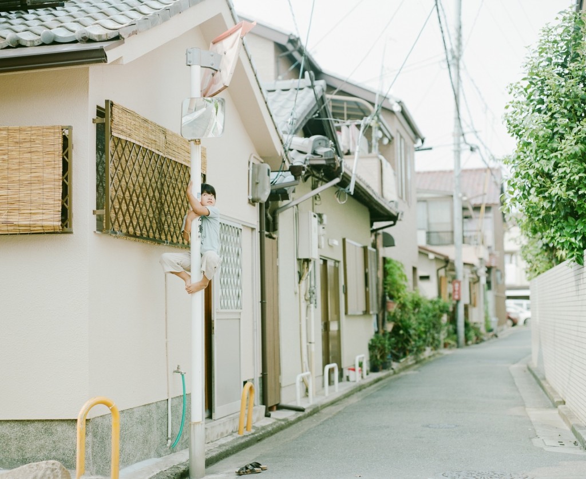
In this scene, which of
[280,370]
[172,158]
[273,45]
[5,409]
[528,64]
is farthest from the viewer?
[273,45]

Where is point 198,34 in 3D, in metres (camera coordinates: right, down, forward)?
(-1.17, -2.55, 9.14)

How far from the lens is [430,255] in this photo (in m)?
32.6

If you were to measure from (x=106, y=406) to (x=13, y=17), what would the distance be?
4.07 m

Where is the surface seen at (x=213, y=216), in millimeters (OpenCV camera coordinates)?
(-795, -225, 7328)

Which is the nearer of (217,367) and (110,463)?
(110,463)

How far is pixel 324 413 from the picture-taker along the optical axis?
12.1 metres

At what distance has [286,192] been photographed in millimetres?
11781

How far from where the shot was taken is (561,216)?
31.6 feet

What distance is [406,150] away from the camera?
28000mm

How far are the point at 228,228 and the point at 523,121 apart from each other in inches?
168

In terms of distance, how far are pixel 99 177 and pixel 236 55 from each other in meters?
1.94

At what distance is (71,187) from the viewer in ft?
21.1

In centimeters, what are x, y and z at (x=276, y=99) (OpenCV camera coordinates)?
(-33, -280, 1472)

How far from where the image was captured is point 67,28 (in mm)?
6488

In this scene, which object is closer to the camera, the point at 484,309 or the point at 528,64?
the point at 528,64

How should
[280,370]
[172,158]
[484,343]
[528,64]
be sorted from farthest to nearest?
[484,343]
[280,370]
[528,64]
[172,158]

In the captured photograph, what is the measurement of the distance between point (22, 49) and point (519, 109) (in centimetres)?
672

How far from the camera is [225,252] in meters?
9.76

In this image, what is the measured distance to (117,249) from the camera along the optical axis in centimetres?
695

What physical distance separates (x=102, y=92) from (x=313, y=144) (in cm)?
586

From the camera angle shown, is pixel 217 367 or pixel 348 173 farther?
pixel 348 173

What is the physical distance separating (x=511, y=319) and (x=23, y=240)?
2170 inches
